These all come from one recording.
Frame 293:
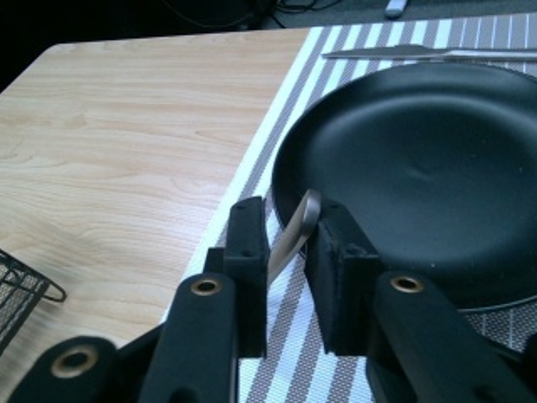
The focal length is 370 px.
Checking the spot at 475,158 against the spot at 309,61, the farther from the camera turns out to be the spot at 309,61.
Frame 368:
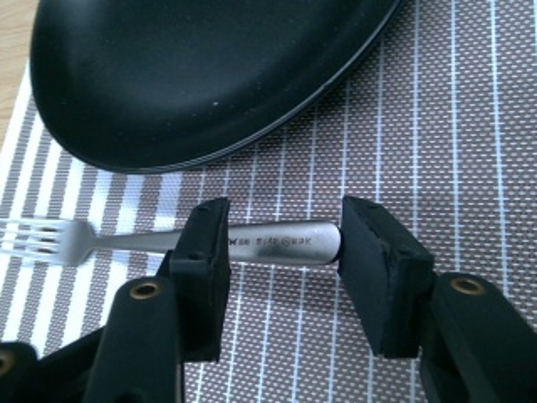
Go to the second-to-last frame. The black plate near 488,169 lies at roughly 10.0 inches from the camera.
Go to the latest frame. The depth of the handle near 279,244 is 4.2 inches.
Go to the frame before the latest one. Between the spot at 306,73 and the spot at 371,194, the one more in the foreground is the spot at 371,194.
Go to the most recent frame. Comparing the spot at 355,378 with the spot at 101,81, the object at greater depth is the spot at 101,81.
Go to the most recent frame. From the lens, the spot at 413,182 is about 5.2 inches away.
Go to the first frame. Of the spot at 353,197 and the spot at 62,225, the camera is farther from the spot at 62,225.
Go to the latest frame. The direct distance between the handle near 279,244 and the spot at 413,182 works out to 2.3 inches.
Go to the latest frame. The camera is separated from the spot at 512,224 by 4.6 inches.
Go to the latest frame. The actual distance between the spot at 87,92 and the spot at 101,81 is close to 0.4 inches.
